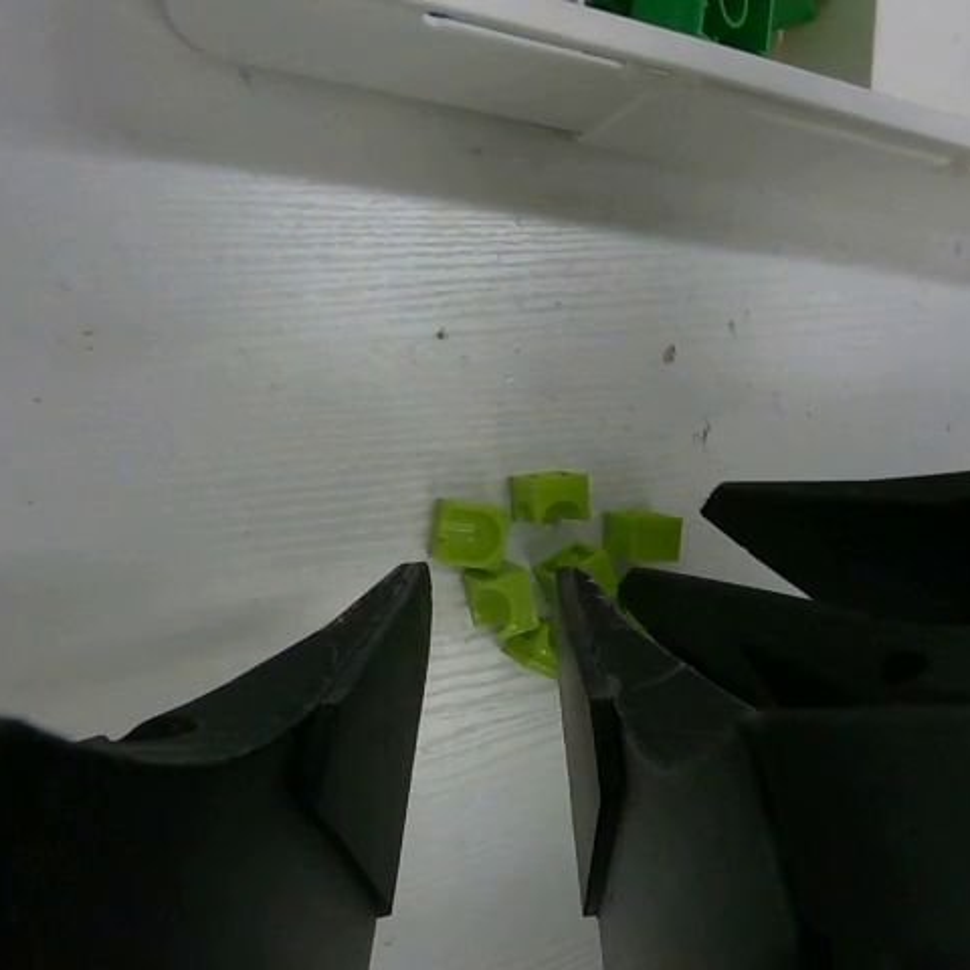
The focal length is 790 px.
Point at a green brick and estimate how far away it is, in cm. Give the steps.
Position in the image: (639, 536)
Edge pixels: (605, 535), (682, 535)
Apparent size = 682 - 605 = 77 px
True size ≈ 2.2 cm
Depth = focal length * true size / apparent size = 790 * 2.2 / 77 = 22.6 cm
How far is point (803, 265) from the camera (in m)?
0.251
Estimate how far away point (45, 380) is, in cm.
16.8
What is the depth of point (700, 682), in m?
0.091
